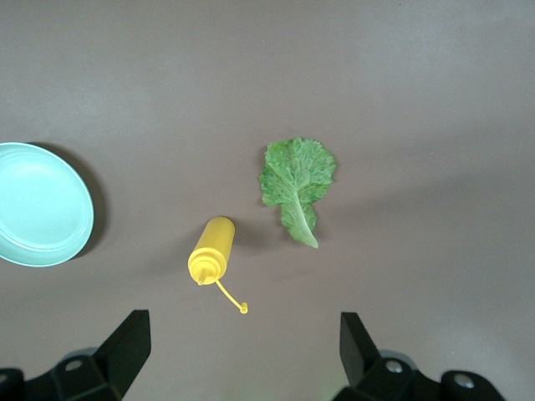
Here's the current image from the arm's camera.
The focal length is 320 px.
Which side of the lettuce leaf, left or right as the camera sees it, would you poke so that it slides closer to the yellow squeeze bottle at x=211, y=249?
Right
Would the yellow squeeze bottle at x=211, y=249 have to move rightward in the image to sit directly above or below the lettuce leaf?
Yes
